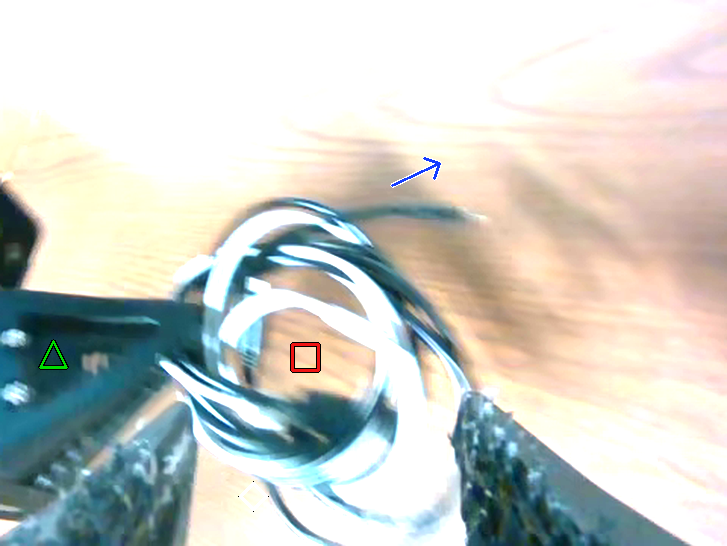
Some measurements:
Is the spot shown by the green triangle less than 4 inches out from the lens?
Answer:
no
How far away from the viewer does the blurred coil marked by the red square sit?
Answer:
Somewhere near 14.5 inches.
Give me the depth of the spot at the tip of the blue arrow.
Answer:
14.8 inches.
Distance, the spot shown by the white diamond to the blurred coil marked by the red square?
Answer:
Around 4.2 inches, point to point.
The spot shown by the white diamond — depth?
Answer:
The depth is 13.7 inches.
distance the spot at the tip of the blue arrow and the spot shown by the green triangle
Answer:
That's roughly 11.5 inches.
